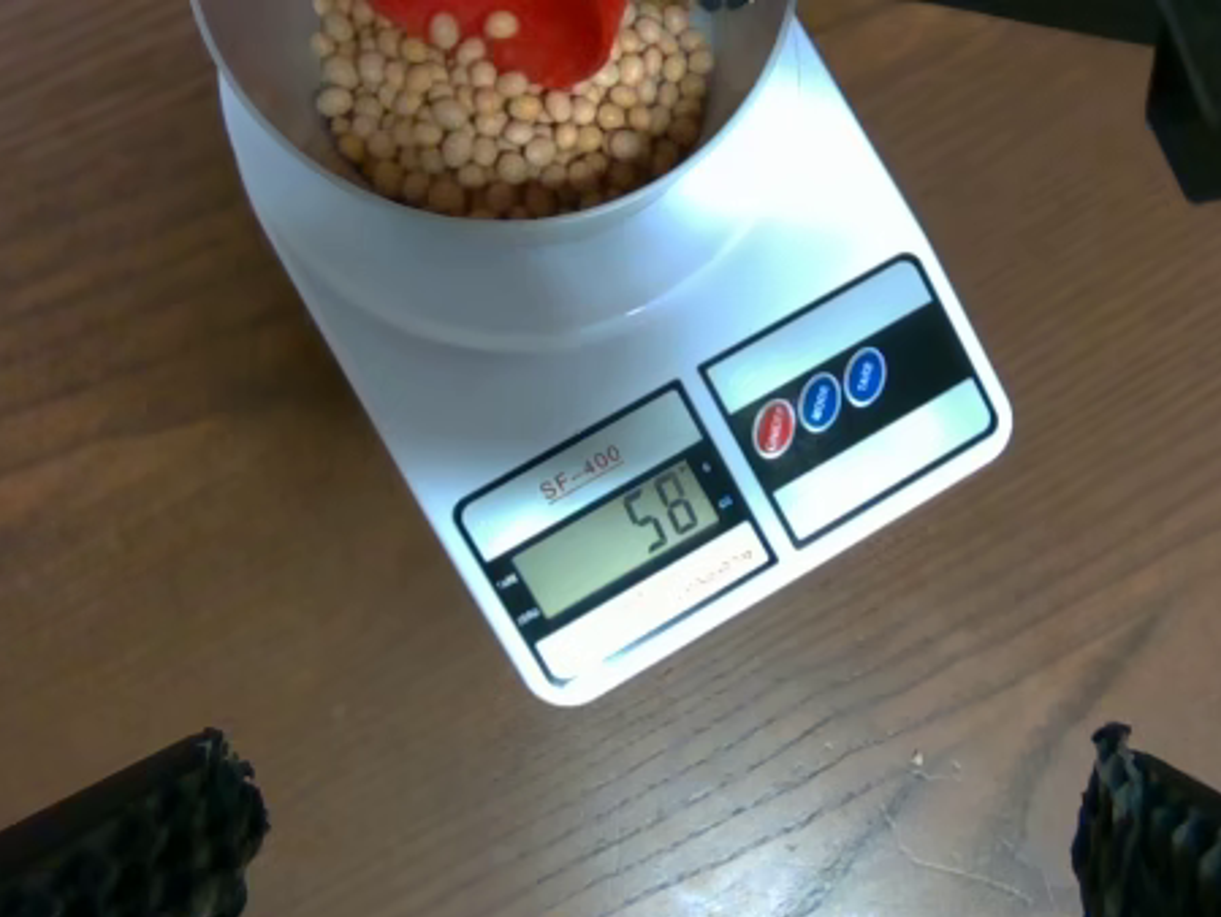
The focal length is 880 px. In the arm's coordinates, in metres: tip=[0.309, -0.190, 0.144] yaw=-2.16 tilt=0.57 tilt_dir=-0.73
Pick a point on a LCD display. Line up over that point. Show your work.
LCD display: pixel (630, 530)
Going straight down, the gripper lands at: (621, 676)
Error right in the image ≈ 0.001 m
Error up in the image ≈ 0.038 m
Image right, in the arm's axes = (cos(yaw), sin(yaw)) = (cos(-2.16), sin(-2.16)) = (-0.556, -0.831)
Image up, in the arm's axes = (-sin(yaw), cos(yaw)) = (0.831, -0.556)
Move = error right × image right + error up × image up = 0.001 × (-0.556, -0.831) + 0.038 × (0.831, -0.556) = (0.031, -0.022) m
Goal = tip + move = (0.309, -0.190) + (0.031, -0.022) = (0.340, -0.212) m
Length of the move = √(0.031² + (-0.022)²) = 0.038 m
Lined up before moving (within 0.02 m)? 0.038 ≥ 0.02, so no
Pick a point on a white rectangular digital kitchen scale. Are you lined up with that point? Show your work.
White rectangular digital kitchen scale: pixel (614, 381)
Going straight down, the gripper lands at: (621, 676)
Error right in the image ≈ -0.004 m
Error up in the image ≈ 0.076 m
Image right, in the arm's axes = (cos(yaw), sin(yaw)) = (cos(-2.16), sin(-2.16)) = (-0.556, -0.831)
Image up, in the arm's axes = (-sin(yaw), cos(yaw)) = (0.831, -0.556)
Move = error right × image right + error up × image up = -0.004 × (-0.556, -0.831) + 0.076 × (0.831, -0.556) = (0.065, -0.039) m
Goal = tip + move = (0.309, -0.190) + (0.065, -0.039) = (0.374, -0.229) m
Length of the move = √(0.065² + (-0.039)²) = 0.076 m
Lined up (within 0.02 m)? 0.076 ≥ 0.02, so no
